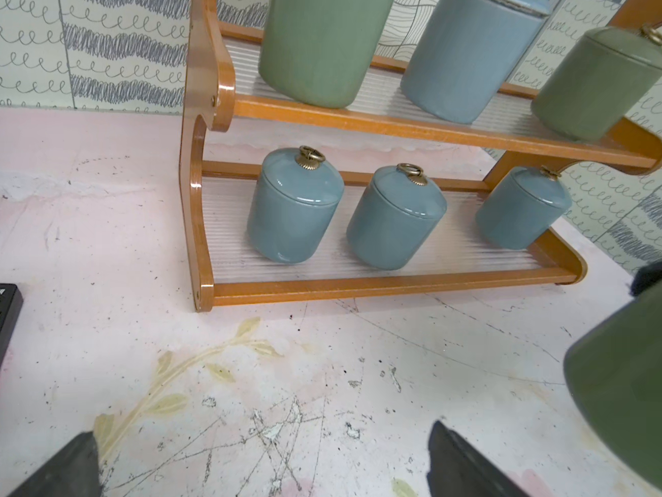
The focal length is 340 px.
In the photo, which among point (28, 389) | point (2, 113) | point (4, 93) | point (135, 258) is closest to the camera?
point (28, 389)

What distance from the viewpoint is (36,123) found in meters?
0.345

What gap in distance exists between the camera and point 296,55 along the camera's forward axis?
0.724 feet

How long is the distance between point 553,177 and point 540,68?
0.417 m

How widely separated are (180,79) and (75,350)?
38.9cm

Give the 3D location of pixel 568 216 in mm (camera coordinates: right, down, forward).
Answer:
(444, -56, 766)

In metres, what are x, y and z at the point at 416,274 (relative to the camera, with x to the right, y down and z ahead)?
(0.092, 0.028, 0.418)

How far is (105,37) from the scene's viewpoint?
1.261ft

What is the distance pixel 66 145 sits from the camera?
0.341m

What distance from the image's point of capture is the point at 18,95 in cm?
36.8

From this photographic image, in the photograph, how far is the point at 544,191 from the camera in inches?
18.02

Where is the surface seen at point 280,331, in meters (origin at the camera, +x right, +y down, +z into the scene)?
(-0.047, 0.069, 0.298)

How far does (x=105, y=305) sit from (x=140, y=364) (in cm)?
5.8

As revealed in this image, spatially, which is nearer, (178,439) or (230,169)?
(178,439)

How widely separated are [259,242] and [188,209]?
0.074m

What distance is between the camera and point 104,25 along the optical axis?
1.233 feet

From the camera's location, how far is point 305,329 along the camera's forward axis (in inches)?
12.25

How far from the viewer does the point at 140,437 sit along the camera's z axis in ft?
0.659

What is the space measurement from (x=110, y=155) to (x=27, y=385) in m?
0.256

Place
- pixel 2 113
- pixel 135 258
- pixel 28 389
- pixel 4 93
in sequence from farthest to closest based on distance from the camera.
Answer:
pixel 4 93, pixel 2 113, pixel 135 258, pixel 28 389

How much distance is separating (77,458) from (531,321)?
1.558 ft

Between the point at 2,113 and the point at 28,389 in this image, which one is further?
the point at 2,113

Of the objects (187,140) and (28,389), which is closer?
(28,389)
